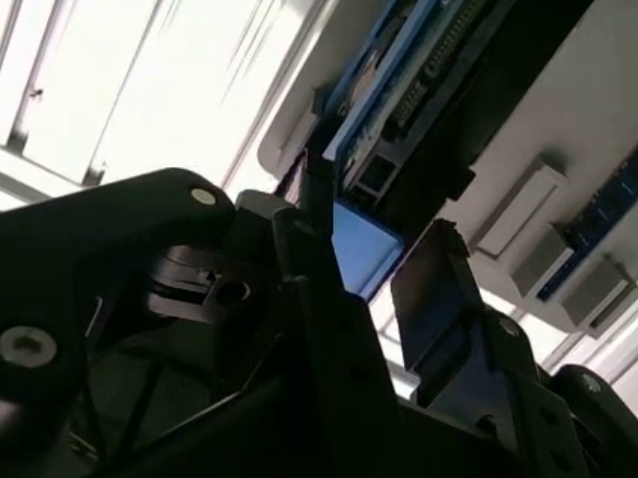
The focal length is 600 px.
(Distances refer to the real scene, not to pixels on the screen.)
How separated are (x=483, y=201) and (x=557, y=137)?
0.045 m

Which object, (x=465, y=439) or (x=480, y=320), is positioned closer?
(x=465, y=439)

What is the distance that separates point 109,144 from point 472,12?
22.5 cm

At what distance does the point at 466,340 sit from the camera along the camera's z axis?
0.405 ft

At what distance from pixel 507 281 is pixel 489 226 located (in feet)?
0.121

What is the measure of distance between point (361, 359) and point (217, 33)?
226mm

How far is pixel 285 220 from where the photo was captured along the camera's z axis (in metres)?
0.118

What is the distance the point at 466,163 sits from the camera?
137mm

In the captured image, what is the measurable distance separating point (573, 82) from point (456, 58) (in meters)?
0.169

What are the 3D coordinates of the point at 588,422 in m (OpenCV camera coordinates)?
(0.051, 0.035, 0.111)

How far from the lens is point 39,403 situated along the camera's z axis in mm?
63

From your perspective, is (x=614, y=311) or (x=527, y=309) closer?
(x=614, y=311)

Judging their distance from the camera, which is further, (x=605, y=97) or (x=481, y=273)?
(x=481, y=273)

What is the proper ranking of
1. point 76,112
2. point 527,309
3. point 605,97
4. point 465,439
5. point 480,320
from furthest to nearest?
point 527,309 → point 76,112 → point 605,97 → point 480,320 → point 465,439

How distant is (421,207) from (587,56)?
17.2 centimetres

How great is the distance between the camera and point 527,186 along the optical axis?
0.286 m

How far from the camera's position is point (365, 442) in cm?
7.2

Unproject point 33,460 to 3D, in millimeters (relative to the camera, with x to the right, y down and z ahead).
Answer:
(-32, 25, 67)

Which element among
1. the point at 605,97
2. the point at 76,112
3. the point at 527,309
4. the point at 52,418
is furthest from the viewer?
the point at 527,309

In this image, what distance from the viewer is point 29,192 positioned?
316mm

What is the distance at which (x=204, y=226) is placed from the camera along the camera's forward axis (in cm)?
10.7

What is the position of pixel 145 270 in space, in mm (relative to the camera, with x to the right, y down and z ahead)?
(-30, 5, 104)

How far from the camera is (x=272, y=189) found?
31.0 centimetres
